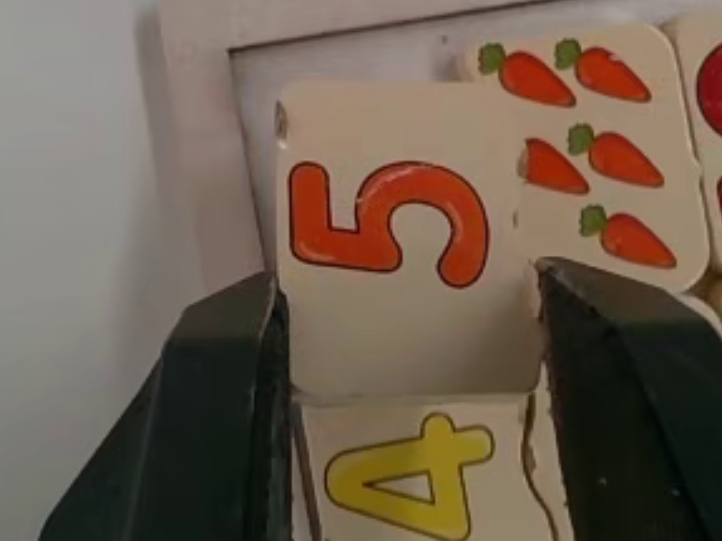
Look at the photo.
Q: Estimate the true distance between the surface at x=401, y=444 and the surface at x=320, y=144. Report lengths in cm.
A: 4.1 centimeters
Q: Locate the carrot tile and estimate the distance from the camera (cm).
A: x=589, y=132, 12.5 centimeters
